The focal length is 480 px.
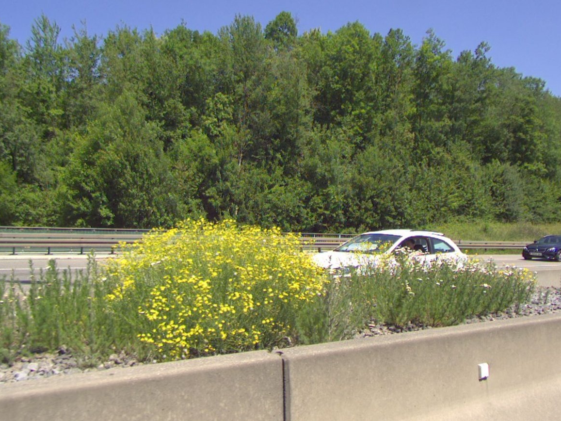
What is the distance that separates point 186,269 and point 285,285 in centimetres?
85

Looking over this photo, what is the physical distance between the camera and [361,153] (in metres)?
41.3

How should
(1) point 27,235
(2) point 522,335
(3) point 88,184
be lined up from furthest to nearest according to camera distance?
1. (3) point 88,184
2. (1) point 27,235
3. (2) point 522,335

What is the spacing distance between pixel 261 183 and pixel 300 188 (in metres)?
3.68

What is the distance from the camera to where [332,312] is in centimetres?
338

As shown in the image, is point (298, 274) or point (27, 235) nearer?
point (298, 274)

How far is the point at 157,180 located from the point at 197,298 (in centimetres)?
2734

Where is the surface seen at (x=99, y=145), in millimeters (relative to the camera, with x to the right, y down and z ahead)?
(-11024, -3830, 28148)

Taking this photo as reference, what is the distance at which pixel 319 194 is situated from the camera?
128 ft

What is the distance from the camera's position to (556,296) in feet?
21.5

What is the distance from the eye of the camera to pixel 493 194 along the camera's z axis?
53270mm

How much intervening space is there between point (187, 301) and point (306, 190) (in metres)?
36.3

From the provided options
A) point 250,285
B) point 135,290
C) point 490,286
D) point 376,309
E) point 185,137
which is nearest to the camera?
point 250,285

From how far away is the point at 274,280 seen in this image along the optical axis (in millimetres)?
3163

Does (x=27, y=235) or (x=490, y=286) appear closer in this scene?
(x=490, y=286)

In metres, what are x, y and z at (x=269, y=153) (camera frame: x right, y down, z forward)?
(-1.18, -5.19, 45.69)

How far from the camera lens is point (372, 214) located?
129 ft

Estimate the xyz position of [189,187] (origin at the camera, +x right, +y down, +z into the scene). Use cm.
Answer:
(-778, -190, 4030)

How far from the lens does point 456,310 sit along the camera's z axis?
13.8ft

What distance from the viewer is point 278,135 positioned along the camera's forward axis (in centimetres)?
4650

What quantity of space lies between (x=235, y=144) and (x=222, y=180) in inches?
143

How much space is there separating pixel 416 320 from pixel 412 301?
24 cm

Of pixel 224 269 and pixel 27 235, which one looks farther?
pixel 27 235
